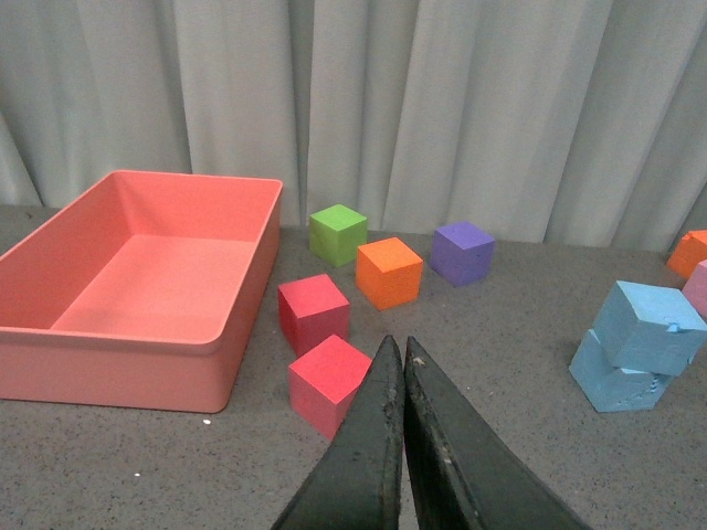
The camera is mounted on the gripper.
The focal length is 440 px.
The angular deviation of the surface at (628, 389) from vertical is 5°.
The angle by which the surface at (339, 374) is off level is 3°.
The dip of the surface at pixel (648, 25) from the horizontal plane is 90°.
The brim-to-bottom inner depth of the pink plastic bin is 10.0 cm.
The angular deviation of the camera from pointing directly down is 58°.
